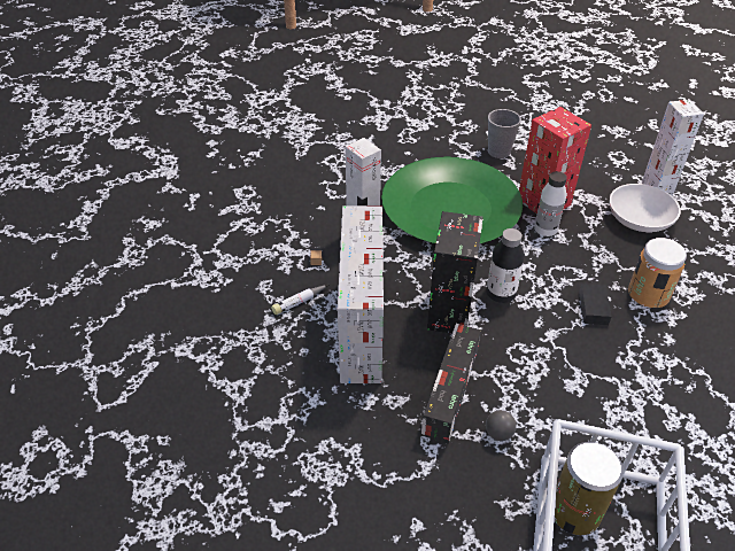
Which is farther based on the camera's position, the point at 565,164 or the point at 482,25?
the point at 482,25

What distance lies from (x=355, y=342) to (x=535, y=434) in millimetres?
289

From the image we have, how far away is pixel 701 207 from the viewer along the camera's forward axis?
1397mm

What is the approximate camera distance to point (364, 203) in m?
1.250

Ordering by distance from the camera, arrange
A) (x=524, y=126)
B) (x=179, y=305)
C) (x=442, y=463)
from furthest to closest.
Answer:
(x=524, y=126)
(x=179, y=305)
(x=442, y=463)

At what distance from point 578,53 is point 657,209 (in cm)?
62.0

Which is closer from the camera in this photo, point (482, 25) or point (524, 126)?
point (524, 126)

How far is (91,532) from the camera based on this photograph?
0.933m

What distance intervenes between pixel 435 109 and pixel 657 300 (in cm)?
69.0

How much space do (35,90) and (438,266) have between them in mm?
1155

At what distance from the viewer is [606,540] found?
927 millimetres

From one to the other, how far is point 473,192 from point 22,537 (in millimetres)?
955

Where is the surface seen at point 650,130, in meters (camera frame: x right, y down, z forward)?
(0.616, -0.316, 1.582)

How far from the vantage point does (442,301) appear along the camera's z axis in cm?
112.1

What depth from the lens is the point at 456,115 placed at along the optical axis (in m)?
1.622

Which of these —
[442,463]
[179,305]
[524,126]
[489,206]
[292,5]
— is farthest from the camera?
[292,5]

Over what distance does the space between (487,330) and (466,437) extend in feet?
0.685

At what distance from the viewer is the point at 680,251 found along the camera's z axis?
3.791ft

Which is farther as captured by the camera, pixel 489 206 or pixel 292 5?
pixel 292 5

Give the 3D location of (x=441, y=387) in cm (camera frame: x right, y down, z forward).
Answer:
(10.5, 15.9, 103.3)

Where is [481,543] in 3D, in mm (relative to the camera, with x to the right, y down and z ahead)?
(145, 340, 923)

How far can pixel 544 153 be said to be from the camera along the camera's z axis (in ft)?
4.239

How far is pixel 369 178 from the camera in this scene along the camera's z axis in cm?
121.9
